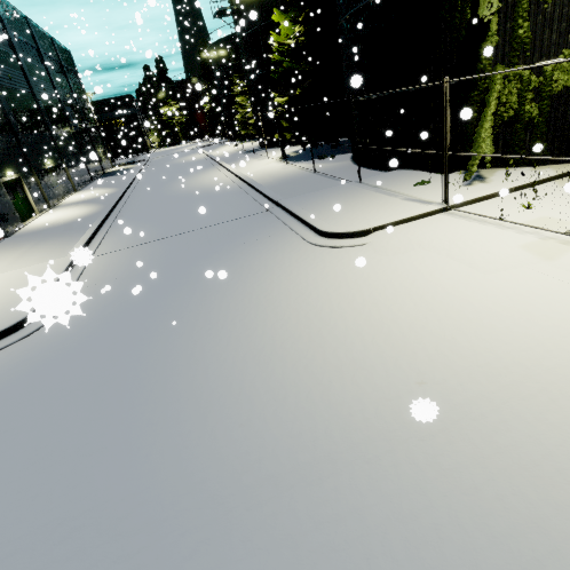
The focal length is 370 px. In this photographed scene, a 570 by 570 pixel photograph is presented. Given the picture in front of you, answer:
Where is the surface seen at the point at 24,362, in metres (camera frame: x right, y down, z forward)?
(-5.05, 1.50, 7.03)

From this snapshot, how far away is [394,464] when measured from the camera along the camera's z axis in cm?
372

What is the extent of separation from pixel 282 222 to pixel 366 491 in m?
9.60

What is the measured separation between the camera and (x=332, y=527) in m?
3.29

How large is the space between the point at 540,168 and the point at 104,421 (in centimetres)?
1301

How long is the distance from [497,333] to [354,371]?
2.11m

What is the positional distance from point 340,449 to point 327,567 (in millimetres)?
1142

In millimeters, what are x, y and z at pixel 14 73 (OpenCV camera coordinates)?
(-20176, -15757, 27050)

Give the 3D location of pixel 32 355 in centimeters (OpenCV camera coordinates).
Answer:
(-502, 140, 721)

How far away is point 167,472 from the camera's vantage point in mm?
4123

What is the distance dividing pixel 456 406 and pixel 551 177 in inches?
365

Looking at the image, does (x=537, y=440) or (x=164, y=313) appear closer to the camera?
(x=537, y=440)

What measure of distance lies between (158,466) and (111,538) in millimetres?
801

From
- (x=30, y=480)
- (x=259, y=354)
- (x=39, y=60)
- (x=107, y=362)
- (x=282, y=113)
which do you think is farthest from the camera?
(x=39, y=60)

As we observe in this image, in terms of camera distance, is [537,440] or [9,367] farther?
[9,367]

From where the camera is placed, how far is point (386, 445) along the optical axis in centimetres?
392

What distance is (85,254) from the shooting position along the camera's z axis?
10.2 feet

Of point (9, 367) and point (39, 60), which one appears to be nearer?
point (9, 367)

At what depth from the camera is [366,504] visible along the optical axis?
3.41 m

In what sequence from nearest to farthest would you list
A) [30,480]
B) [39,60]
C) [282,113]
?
[30,480] → [282,113] → [39,60]

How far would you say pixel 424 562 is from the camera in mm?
2929

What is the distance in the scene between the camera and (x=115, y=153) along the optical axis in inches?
2952

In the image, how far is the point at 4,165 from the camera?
21254 millimetres
